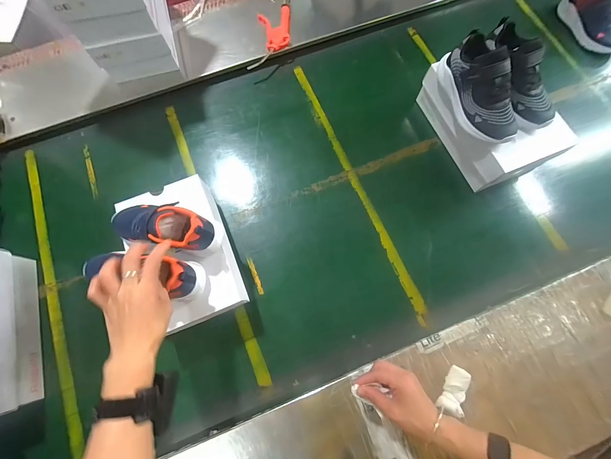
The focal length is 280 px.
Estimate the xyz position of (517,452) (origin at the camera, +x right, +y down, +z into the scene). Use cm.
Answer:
(27.2, 28.6, 36.4)

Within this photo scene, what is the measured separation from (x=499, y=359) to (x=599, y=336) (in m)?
0.240

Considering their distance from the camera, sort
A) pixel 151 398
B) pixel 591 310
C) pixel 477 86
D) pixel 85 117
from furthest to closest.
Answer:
1. pixel 85 117
2. pixel 591 310
3. pixel 477 86
4. pixel 151 398

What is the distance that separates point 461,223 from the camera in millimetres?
743

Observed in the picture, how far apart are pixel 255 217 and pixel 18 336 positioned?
0.497m

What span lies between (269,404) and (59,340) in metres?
0.446

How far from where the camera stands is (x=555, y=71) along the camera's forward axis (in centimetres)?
81.9

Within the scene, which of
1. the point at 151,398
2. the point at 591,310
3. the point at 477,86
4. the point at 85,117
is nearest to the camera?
the point at 151,398

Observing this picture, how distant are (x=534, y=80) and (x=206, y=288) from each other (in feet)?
2.421

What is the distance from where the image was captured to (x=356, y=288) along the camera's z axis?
0.735 meters

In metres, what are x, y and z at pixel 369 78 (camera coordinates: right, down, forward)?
(0.179, -0.424, 0.796)

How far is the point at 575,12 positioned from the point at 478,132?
0.658 meters

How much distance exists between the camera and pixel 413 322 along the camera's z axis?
25.70 inches

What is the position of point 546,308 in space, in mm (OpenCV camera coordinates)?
(508, 166, 598)

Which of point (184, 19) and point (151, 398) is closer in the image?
point (151, 398)

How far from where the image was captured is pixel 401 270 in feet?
2.058

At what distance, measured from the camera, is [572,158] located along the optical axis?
89.9 centimetres

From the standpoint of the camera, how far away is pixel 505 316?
0.577m

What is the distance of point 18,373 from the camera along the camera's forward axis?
0.504 m

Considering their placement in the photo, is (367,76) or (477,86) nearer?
(477,86)

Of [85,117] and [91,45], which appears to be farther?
[85,117]

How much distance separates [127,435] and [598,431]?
0.793 m

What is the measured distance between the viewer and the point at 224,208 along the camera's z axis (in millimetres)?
657
